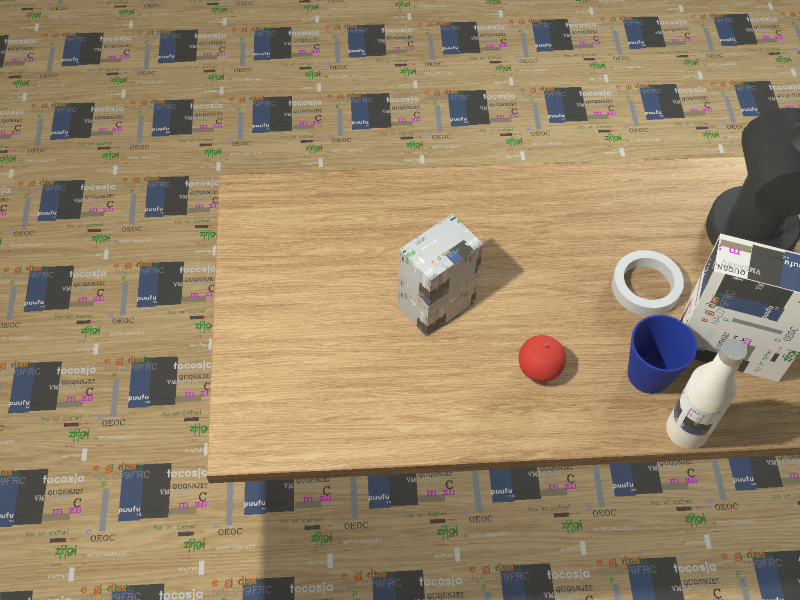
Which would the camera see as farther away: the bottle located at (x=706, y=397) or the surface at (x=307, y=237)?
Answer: The surface at (x=307, y=237), by depth.
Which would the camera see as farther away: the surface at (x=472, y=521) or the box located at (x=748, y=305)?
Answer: The surface at (x=472, y=521), by depth.
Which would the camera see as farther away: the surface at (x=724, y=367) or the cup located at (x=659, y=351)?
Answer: The cup located at (x=659, y=351), by depth.
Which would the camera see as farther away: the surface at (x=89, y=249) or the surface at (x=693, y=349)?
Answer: The surface at (x=89, y=249), by depth.
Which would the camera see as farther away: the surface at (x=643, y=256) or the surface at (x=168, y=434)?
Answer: The surface at (x=168, y=434), by depth.
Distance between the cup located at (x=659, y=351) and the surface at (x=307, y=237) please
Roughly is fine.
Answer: Estimated: 0.6 m.
